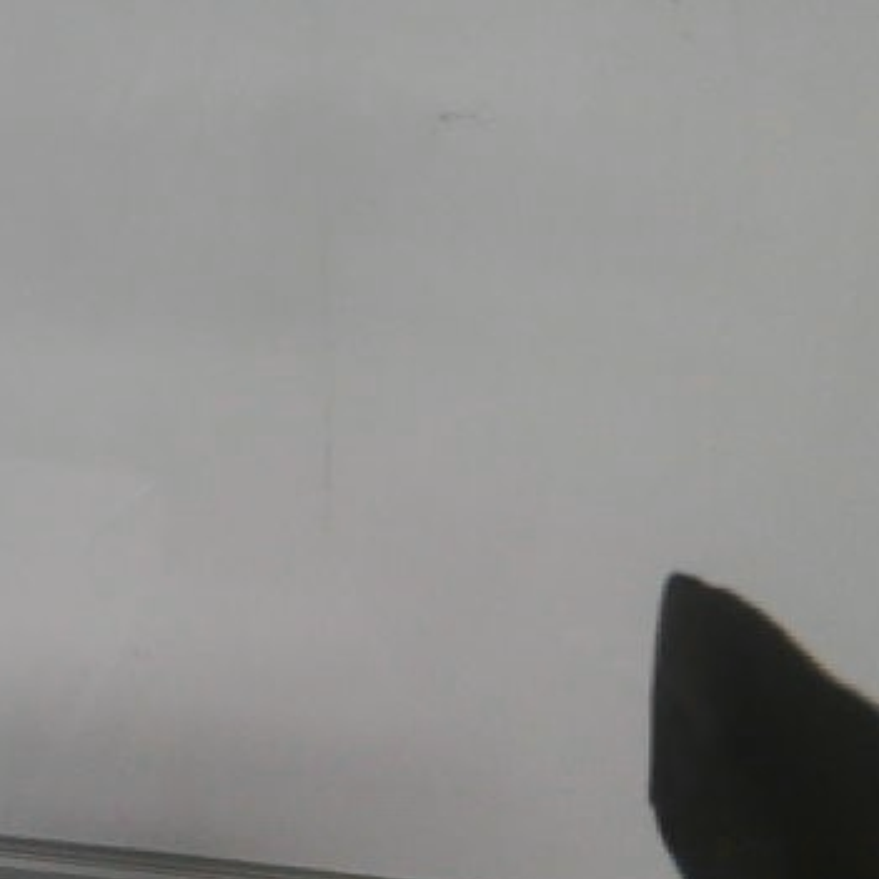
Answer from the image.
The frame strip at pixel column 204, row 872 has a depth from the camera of 379 millimeters.
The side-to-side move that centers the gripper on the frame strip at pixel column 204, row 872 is 16 millimeters left.
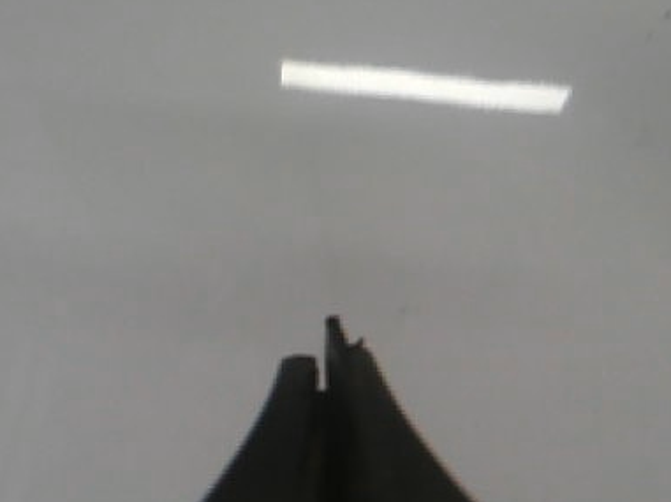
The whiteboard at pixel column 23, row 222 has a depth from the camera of 385 millimeters.
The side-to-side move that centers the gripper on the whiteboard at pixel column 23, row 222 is 132 millimeters left.
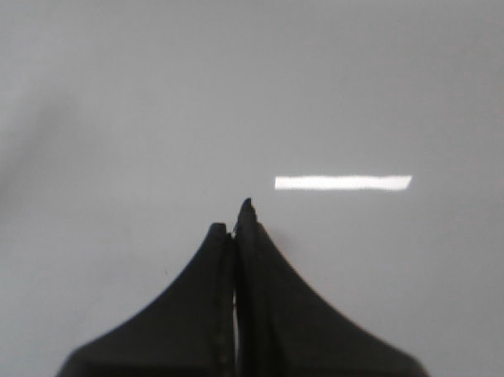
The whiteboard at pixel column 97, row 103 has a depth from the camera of 449 millimeters.
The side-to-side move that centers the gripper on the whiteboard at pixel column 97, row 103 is 148 millimeters left.
